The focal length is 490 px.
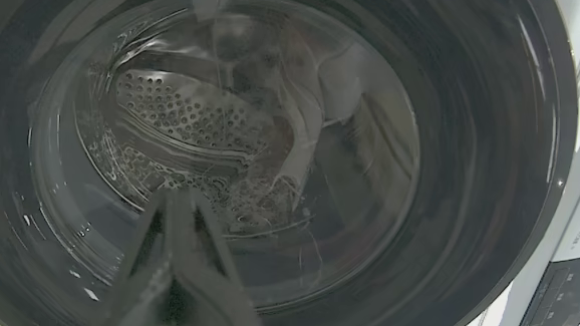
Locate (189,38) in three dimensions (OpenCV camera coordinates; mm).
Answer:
(-70, -88, 344)

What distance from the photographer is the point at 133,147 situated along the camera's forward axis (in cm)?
40.0

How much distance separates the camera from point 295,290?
0.47 metres

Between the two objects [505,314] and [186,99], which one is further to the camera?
[505,314]

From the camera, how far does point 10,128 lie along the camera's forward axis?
0.33 metres

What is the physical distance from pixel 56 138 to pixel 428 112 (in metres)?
0.27

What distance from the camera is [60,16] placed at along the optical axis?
298 millimetres

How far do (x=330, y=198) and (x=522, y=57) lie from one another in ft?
0.54

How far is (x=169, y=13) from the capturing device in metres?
0.32

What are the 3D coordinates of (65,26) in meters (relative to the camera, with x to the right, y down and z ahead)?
(-0.146, -0.092, 0.304)

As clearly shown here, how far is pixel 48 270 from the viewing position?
0.40 metres

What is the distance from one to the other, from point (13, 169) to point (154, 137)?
4.59 inches

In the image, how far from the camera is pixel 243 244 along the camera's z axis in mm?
457

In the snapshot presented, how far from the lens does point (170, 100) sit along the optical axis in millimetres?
382

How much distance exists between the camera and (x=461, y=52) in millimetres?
342

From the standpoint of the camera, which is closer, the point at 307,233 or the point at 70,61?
the point at 70,61

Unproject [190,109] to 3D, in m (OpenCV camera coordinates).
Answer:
(-0.079, -0.043, 0.389)

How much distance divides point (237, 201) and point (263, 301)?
0.11m

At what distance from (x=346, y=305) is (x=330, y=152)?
0.475ft

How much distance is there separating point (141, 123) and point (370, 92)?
176 mm

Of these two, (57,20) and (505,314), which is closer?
(57,20)
